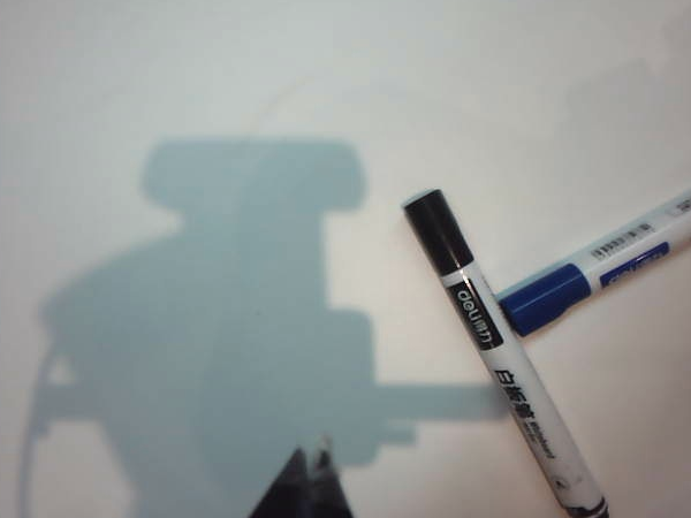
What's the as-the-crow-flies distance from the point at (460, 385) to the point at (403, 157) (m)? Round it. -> approx. 0.10 m
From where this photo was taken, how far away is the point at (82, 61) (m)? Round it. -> approx. 0.21 m
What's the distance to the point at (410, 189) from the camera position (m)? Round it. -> approx. 0.21 m
